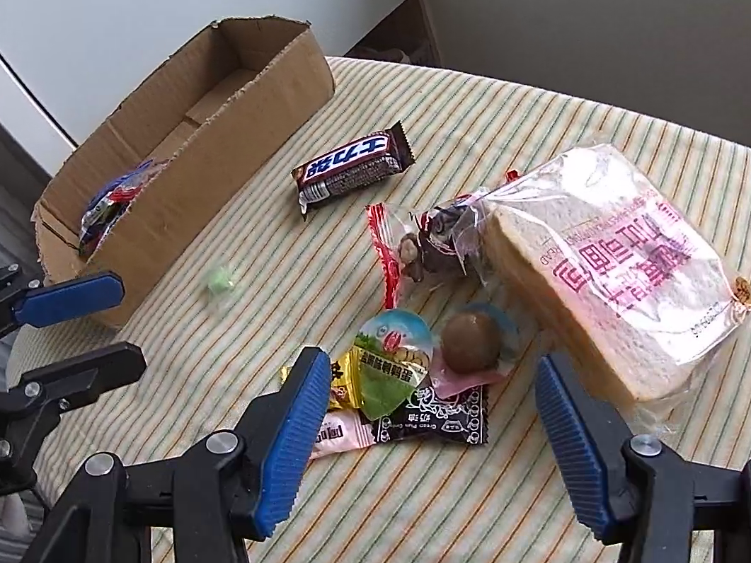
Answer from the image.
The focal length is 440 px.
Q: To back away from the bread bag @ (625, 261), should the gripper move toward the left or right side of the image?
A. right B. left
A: B
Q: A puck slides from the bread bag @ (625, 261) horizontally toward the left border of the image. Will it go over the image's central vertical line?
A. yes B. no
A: A
